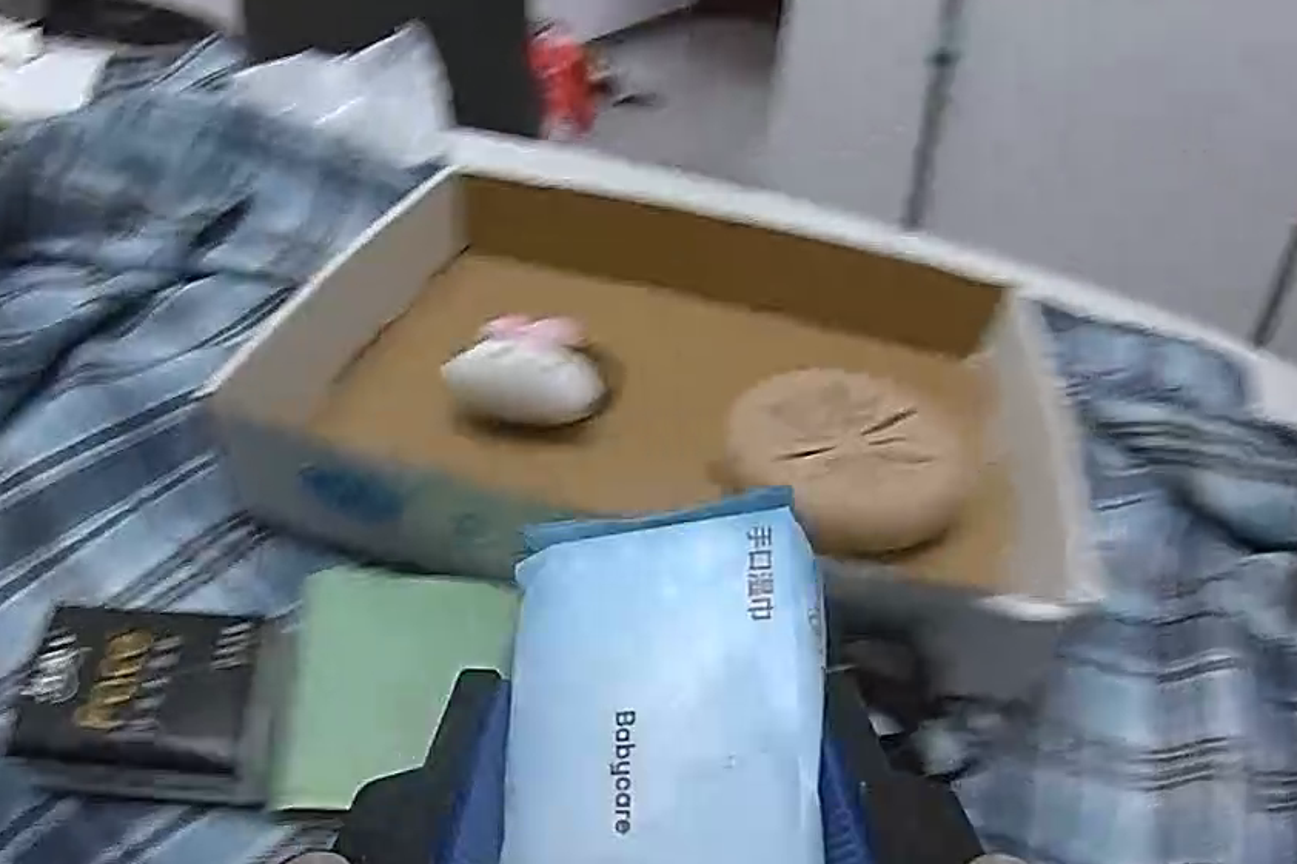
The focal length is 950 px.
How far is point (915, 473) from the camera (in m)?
0.288
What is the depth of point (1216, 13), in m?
1.038
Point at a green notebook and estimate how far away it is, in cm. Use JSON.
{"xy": [388, 690], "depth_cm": 21.3}
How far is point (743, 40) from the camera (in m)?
3.762
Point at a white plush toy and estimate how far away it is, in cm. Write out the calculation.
Position in the image: (526, 375)
Edges: (441, 373), (601, 373)
Apparent span = 601 - 441 = 160 px
Actual span ≈ 5.2 cm
Distance from the camera = focal length × actual span / apparent span = 950 × 5.2 / 160 = 30.9 cm
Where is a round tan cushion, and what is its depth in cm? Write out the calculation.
Position in the image: (846, 444)
Edges: (723, 443), (979, 485)
Apparent span = √((979 - 723)² + (485 - 443)²) = 259 px
Actual span ≈ 8.4 cm
Distance from the camera = focal length × actual span / apparent span = 950 × 8.4 / 259 = 30.8 cm
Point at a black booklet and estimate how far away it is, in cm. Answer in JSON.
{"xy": [140, 681], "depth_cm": 19.5}
